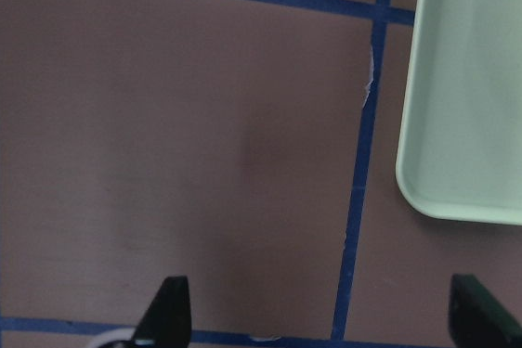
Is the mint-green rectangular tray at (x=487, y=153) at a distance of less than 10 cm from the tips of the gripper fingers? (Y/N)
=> N.
